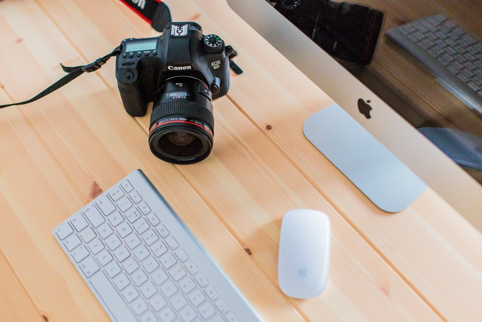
<question>Of the point at (342,20) and the monitor stand at pixel (363,159), which one is farther from the camera? Format: JSON</question>
<answer>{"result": "monitor stand at pixel (363,159)"}</answer>
<question>Is distance camera to the black dslr camera at pixel (175,88) smaller than 100 cm? Format: JSON</question>
<answer>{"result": true}</answer>
<question>Work out how far the white magic mouse at pixel (303,253) is from the monitor stand at pixel (363,159). (in centimeters) Format: JSON</question>
<answer>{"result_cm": 15.2}</answer>
<question>Camera-to-white magic mouse at pixel (303,253) range in centimeters? Format: JSON</question>
<answer>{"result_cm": 63.7}</answer>
<question>What's the depth to the camera lens at pixel (181,121) in centimeters? Format: JSON</question>
<answer>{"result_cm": 64.7}</answer>
<question>Tell me the distance between the camera and the point at (34,223). (in centimeters) Format: JSON</question>
<answer>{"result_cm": 68.0}</answer>
